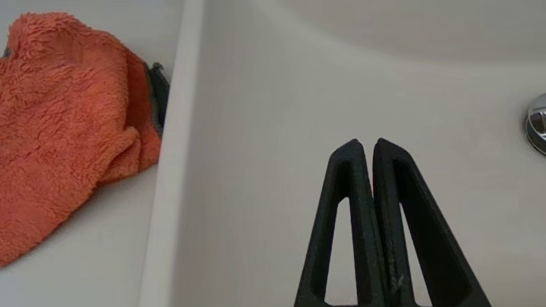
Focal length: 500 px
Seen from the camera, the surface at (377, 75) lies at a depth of 0.455 meters.
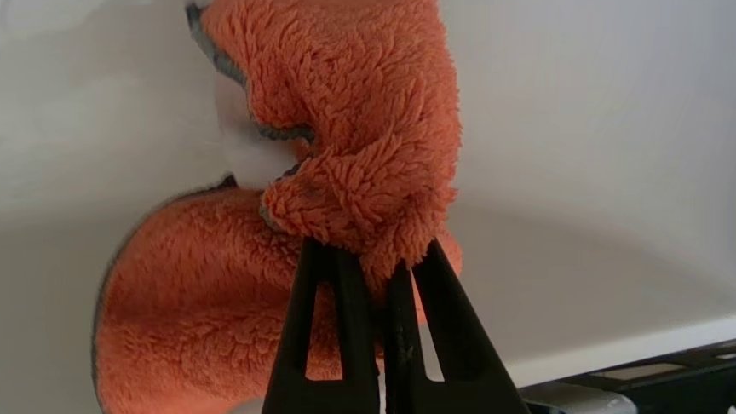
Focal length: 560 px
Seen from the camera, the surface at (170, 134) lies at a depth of 0.262 meters.
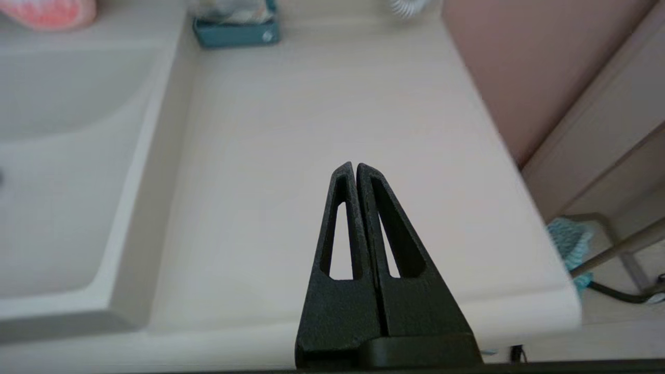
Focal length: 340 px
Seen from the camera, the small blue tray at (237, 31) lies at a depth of 0.471 meters.
